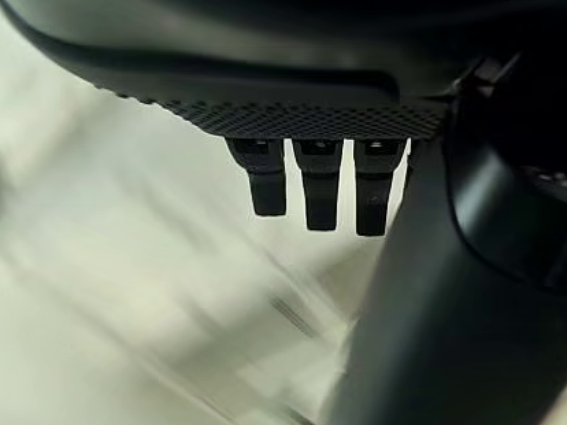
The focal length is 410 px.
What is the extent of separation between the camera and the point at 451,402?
79mm

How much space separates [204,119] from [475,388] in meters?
0.076

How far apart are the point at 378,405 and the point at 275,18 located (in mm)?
78

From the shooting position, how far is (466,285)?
0.219 ft

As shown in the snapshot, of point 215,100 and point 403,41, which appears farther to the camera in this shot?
point 215,100

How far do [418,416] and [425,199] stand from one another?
0.046 m

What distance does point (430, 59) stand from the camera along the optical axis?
5.5 cm

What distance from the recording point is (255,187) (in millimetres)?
168

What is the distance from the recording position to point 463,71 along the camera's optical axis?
57mm

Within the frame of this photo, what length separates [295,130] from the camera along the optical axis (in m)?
0.092

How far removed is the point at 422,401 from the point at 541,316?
31 mm

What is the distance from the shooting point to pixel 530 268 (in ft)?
0.196

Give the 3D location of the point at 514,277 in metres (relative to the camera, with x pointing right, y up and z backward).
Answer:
(0.037, -0.011, -0.062)

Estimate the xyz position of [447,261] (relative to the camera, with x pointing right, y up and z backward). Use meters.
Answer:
(0.028, -0.008, -0.068)

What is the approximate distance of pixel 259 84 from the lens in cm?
6.7

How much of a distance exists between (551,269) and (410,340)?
0.099 feet

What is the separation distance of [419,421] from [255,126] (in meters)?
0.071

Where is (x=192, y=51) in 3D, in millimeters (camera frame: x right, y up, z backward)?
(-12, 23, -62)

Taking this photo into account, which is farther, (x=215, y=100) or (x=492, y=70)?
(x=215, y=100)

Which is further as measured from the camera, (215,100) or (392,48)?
(215,100)

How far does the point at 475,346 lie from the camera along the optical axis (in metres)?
0.070
